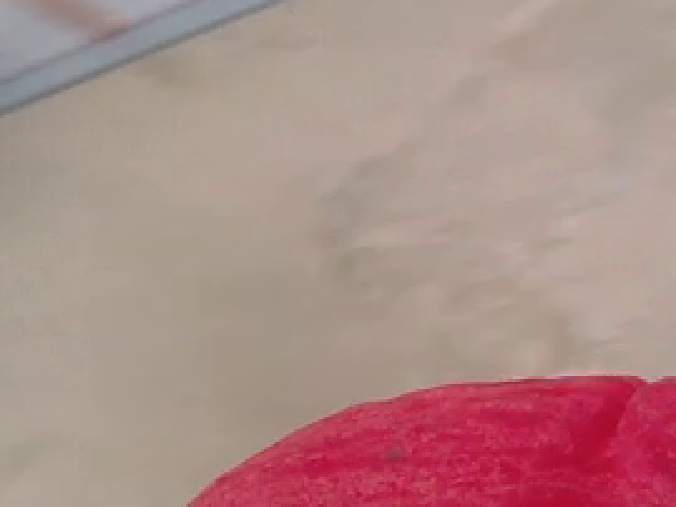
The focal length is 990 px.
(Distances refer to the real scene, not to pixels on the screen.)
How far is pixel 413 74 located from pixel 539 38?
76 mm

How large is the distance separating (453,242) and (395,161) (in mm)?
61

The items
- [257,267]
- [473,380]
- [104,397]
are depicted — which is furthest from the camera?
[104,397]

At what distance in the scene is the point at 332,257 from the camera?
531 mm

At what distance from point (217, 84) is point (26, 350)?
8.76 inches

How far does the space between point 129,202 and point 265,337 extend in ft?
0.52

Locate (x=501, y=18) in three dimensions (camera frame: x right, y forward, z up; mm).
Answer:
(82, 493, 118)

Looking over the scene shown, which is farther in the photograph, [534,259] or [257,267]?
[257,267]

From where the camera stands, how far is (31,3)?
0.71m

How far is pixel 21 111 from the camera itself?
0.76m

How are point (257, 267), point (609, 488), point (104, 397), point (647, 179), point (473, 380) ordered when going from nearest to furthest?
point (609, 488) < point (647, 179) < point (473, 380) < point (257, 267) < point (104, 397)

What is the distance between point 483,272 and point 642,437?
0.38 metres

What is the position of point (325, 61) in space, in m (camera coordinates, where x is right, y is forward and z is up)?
(-0.006, 0.568, 0.109)

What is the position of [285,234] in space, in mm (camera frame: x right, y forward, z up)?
(-28, 558, 10)

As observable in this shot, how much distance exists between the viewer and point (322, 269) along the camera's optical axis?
534mm

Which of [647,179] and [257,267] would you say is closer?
[647,179]

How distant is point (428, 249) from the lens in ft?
1.61

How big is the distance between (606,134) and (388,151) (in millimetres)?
126

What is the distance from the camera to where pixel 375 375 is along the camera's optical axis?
19.46 inches

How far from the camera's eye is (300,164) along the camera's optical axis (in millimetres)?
562

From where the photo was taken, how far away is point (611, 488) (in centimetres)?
8.2

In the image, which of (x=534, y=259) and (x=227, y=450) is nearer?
(x=534, y=259)

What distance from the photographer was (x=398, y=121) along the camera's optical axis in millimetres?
522
